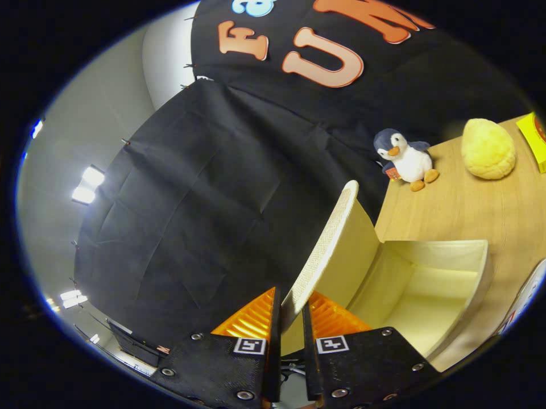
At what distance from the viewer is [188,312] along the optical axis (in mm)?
731

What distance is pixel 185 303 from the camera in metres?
0.74

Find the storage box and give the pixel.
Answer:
(430, 296)

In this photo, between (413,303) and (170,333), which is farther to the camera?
(170,333)

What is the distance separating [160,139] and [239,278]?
0.89 m

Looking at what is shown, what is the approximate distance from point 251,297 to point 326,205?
0.67 meters

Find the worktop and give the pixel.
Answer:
(464, 204)

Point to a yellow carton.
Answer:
[537,142]

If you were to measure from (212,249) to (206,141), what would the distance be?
0.60 m

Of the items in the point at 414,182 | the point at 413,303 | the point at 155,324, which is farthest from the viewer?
the point at 155,324

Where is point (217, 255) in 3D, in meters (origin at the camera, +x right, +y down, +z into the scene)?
(-0.260, 0.265, 0.807)

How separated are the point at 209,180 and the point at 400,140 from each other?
2.558 feet

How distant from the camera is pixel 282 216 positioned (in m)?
0.90

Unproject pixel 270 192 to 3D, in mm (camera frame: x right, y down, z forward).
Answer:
(-13, -68, 897)

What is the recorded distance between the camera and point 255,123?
88.1 centimetres

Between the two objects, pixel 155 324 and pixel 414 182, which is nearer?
pixel 414 182

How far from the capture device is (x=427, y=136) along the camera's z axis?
51.2 centimetres

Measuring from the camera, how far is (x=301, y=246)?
905 millimetres

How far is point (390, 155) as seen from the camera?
0.43 m

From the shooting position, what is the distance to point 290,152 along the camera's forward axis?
931 mm
